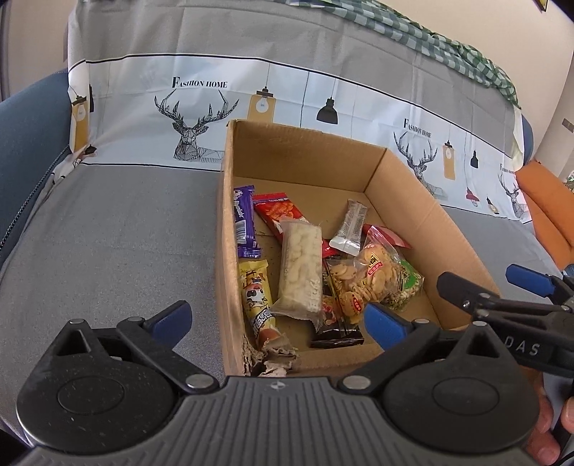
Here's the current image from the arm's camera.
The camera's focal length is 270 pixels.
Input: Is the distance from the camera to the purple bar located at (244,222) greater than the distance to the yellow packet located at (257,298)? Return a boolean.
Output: True
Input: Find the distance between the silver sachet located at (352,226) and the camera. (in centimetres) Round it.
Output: Around 38 centimetres.
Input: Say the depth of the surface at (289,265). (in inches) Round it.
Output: Around 11 inches.
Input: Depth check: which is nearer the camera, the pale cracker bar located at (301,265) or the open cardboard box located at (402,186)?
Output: The pale cracker bar.
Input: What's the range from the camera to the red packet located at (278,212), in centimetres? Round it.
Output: Around 37 centimetres.
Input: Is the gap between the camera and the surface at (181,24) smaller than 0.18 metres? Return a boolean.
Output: False
